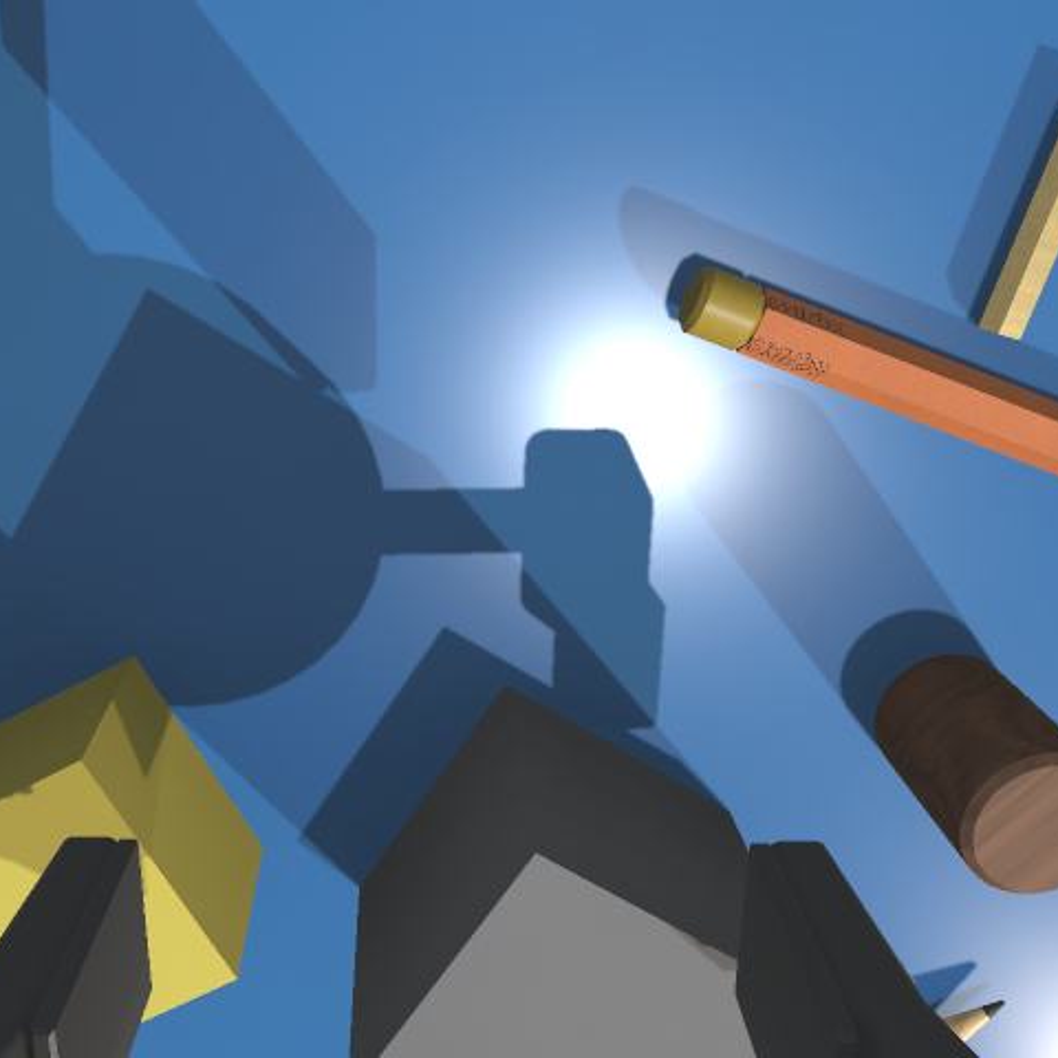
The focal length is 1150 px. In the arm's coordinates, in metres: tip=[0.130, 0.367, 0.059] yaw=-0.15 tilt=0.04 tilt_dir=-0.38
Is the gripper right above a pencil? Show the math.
Pencil: at (911, 382)
Going straight down, the gripper lands at: (433, 728)
Error right in the image ~ 0.067 m
Error up in the image ~ 0.059 m
Image right, in the arm's axes = (cos(yaw), sin(yaw)) = (cos(-0.15), sin(-0.15)) = (0.989, -0.149)
Image up, in the arm's axes = (-sin(yaw), cos(yaw)) = (0.149, 0.989)
Move = error right * image right + error up * image up = 0.067 * (0.989, -0.149) + 0.059 * (0.149, 0.989) = (0.075, 0.048) m
Target = tip + move = (0.130, 0.367) + (0.075, 0.048) = (0.205, 0.415) m
Length of the move = sqrt(0.075**2 + 0.048**2) = 0.089 m
Lined up (within 0.02 m)? 0.089 >= 0.02, so no
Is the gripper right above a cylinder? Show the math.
Cylinder: at (999, 774)
Going straight down, the gripper lands at: (433, 728)
Error right in the image ~ 0.076 m
Error up in the image ~ 0.010 m, after correcting for the viewing angle (in raw pixels, the point is below the landing spot)
Image right, in the arm's axes = (cos(yaw), sin(yaw)) = (cos(-0.15), sin(-0.15)) = (0.989, -0.149)
Image up, in the arm's axes = (-sin(yaw), cos(yaw)) = (0.149, 0.989)
Move = error right * image right + error up * image up = 0.076 * (0.989, -0.149) + 0.010 * (0.149, 0.989) = (0.077, -0.001) m
Target = tip + move = (0.130, 0.367) + (0.077, -0.001) = (0.207, 0.366) m
Length of the move = sqrt(0.077**2 + (-0.001)**2) = 0.077 m
Lined up (within 0.02 m)? 0.077 >= 0.02, so no
